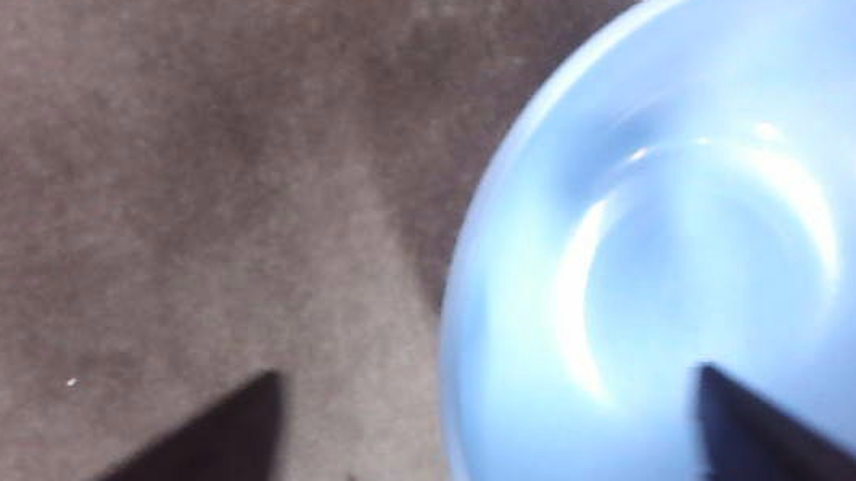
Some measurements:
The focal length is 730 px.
(1) how much sideways and how much vertical for the gripper to target the blue bowl at pixel (737, 261)
Solution: Adjust 0.055 m right and 0.001 m up.
(2) How far does the camera sit from the blue bowl at pixel (737, 261)?
Solution: Around 0.168 m.
